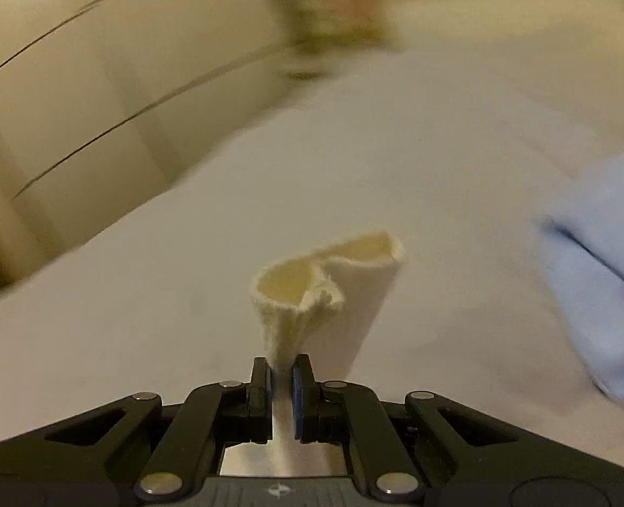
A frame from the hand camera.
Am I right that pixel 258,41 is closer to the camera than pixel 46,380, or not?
No

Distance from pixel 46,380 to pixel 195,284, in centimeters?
Approximately 25.3 centimeters

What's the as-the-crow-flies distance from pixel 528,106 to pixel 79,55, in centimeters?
Approximately 170.9 centimeters

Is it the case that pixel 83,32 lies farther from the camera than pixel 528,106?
Yes

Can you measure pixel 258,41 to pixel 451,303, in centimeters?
Approximately 171.8 centimeters

